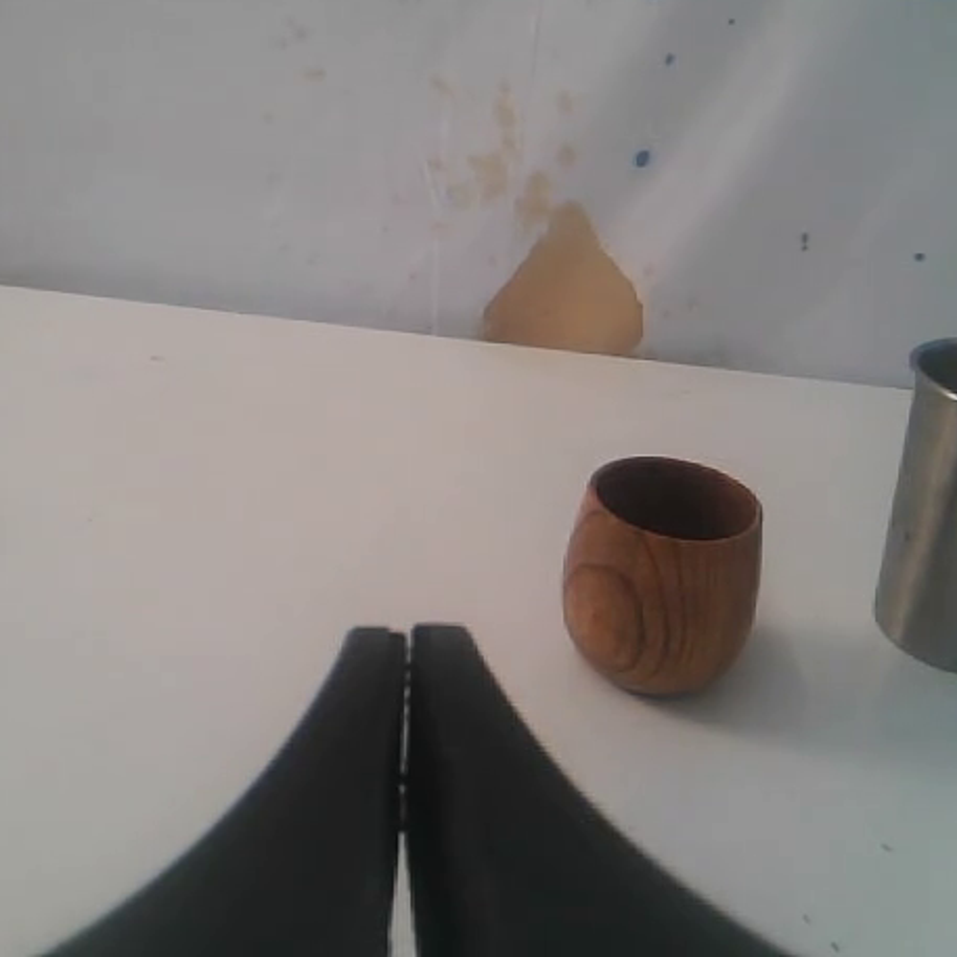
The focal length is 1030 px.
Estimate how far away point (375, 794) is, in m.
0.08
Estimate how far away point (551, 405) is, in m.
0.55
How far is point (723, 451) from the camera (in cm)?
50.5
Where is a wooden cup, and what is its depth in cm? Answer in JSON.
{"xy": [662, 574], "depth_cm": 30.7}
